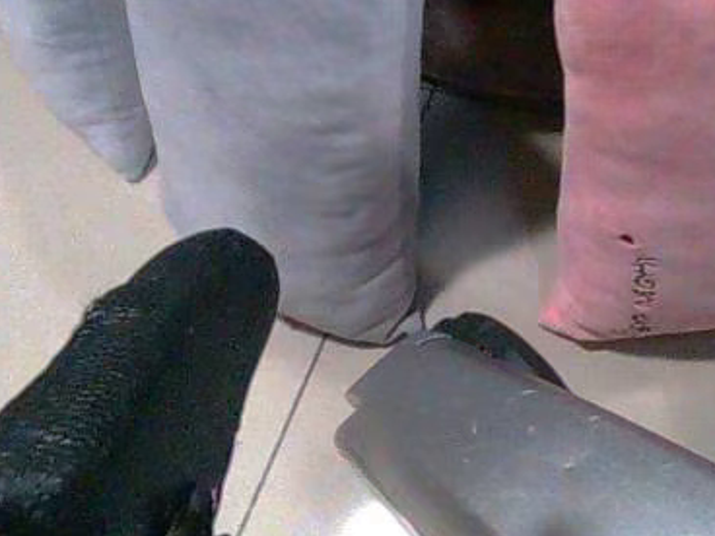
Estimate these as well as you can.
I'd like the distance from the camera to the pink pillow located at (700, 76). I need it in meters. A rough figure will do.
0.37 meters
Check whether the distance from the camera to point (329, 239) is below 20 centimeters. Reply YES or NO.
NO
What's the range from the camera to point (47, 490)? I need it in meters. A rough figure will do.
0.06 meters
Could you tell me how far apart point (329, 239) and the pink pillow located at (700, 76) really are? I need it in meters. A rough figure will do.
0.28 meters
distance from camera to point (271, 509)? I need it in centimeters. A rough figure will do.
62 centimeters
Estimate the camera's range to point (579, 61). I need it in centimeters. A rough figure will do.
40 centimeters
